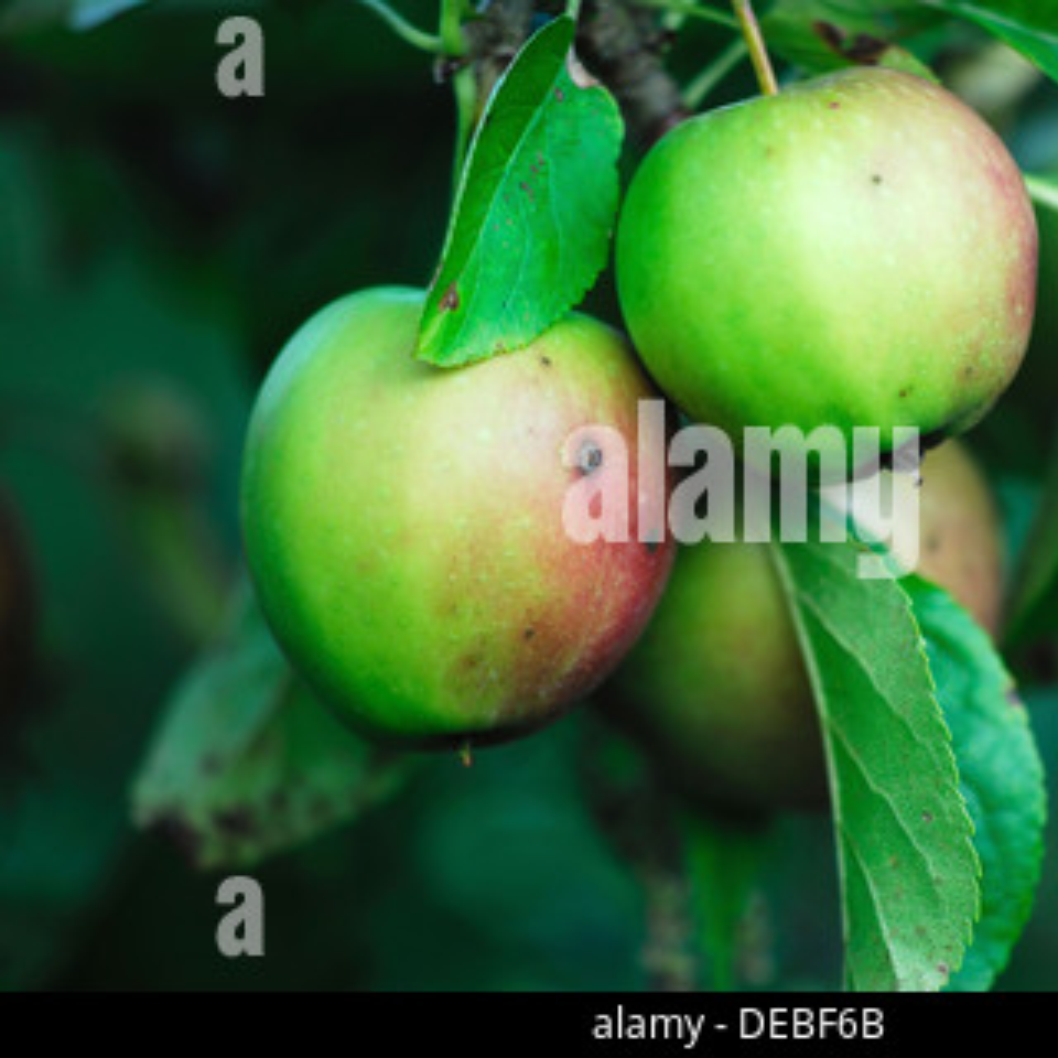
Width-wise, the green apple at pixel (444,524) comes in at 7.2 cm.
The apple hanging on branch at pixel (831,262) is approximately 6.3 cm in width.
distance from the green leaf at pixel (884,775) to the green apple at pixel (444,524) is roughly 8.6 cm
